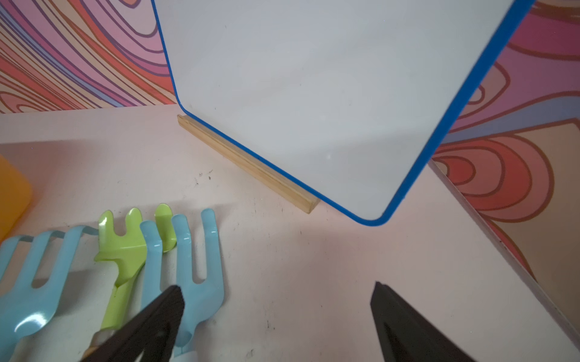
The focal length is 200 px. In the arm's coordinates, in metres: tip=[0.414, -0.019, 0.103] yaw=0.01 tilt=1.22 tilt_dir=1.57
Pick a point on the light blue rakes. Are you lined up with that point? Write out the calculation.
Light blue rakes: pixel (202, 297)
Where the gripper would land, going straight down: (278, 332)
Gap right in the image ~ -0.063 m
Gap up in the image ~ 0.021 m
Image right, in the arm's axes = (cos(yaw), sin(yaw)) = (cos(0.01), sin(0.01)) = (1.000, 0.010)
Image up, in the arm's axes = (-sin(yaw), cos(yaw)) = (-0.010, 1.000)
Move = gap right * image right + gap up * image up = -0.063 * (1.000, 0.010) + 0.021 * (-0.010, 1.000) = (-0.063, 0.020) m
Target = tip + move = (0.414, -0.019) + (-0.063, 0.020) = (0.351, 0.001) m
Distance to move = sqrt((-0.063)**2 + 0.020**2) = 0.066 m
Lined up (within 0.02 m)? 0.066 >= 0.02, so no
